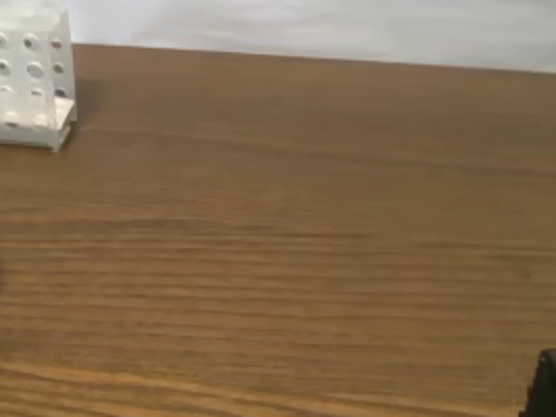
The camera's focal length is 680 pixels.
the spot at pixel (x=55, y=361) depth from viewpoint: 31.3 centimetres
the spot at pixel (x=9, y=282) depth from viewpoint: 35.3 centimetres
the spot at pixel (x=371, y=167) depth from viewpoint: 47.8 centimetres
